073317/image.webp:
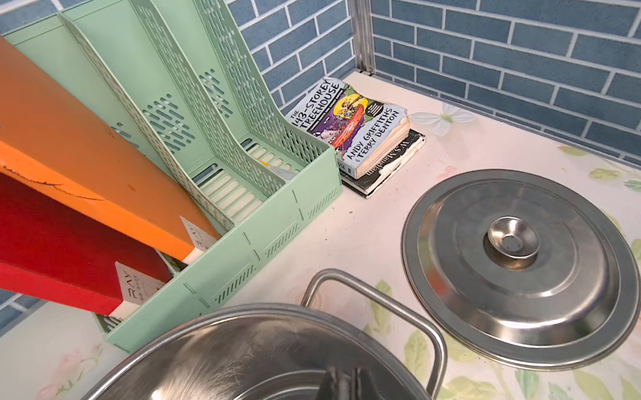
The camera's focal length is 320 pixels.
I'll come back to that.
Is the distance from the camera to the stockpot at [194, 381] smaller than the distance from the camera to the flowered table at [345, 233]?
Yep.
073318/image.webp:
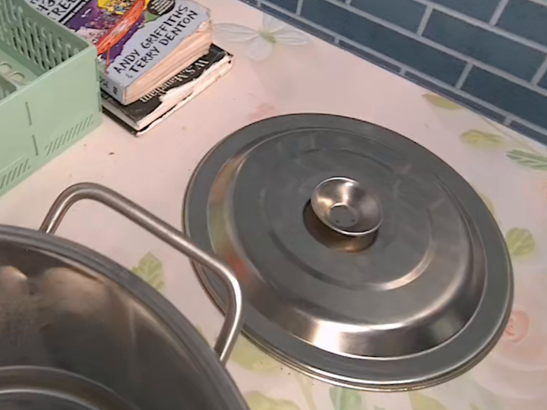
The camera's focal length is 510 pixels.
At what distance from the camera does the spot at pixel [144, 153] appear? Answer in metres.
0.476 m.
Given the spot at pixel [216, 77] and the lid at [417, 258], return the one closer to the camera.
The lid at [417, 258].
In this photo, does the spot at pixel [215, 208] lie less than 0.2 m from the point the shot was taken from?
Nope.
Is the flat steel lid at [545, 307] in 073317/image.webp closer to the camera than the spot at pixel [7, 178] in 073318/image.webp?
Yep.
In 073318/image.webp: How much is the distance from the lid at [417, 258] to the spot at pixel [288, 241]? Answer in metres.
0.101 m.
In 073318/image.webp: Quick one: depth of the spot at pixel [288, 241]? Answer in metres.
0.429 m.
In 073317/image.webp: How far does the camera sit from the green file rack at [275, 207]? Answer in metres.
0.417 m.
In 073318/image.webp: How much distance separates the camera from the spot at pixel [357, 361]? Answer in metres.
0.402 m.
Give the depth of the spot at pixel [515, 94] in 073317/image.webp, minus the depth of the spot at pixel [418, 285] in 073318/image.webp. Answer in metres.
0.112 m.
